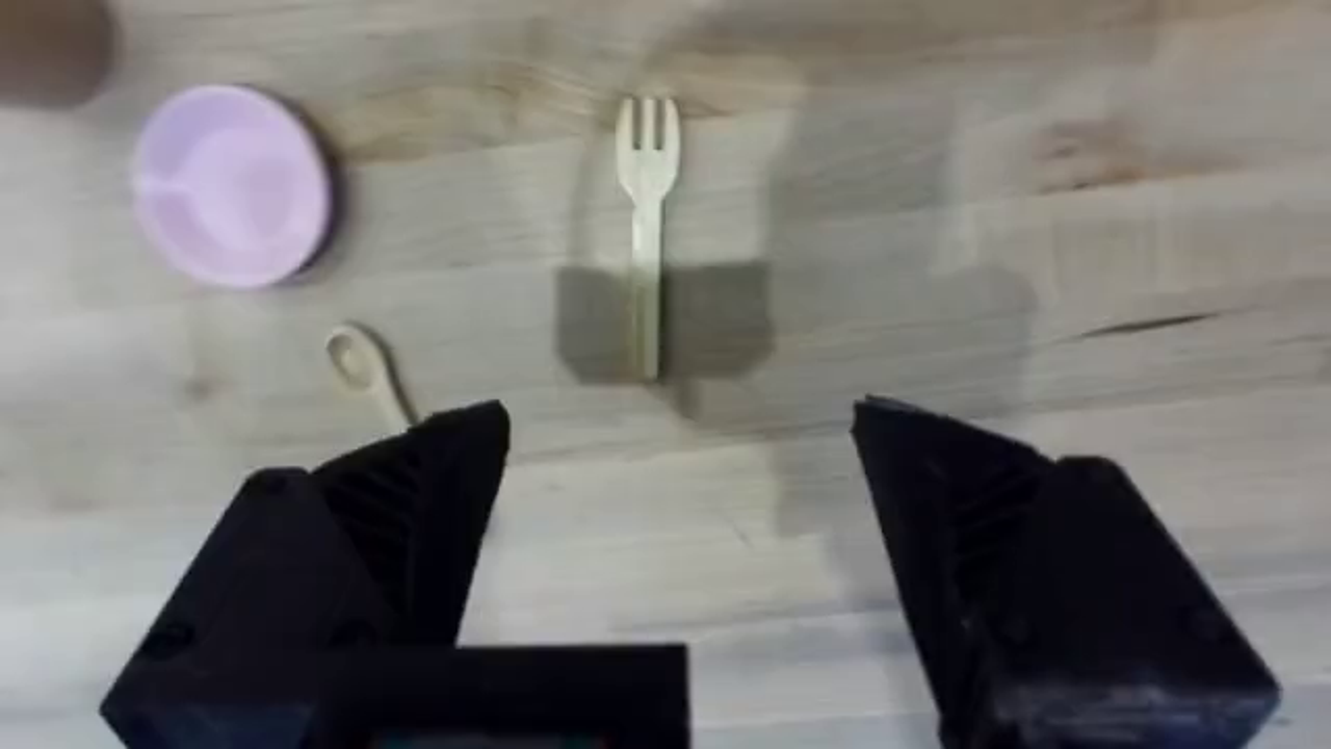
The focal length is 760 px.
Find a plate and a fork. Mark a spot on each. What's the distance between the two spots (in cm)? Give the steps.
Plate: at (231, 186), depth ≈ 31.1 cm
Fork: at (647, 225), depth ≈ 31.0 cm
Difference across the image ≈ 17.1 cm
Depth difference = 31.1 - 31.0 = 0.1 cm
Distance = √(difference across the image² + depth difference²) = √(17.1² + 0.1²) = 17.1 cm
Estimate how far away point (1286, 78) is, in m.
0.28
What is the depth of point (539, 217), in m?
0.31
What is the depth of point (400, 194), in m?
0.31
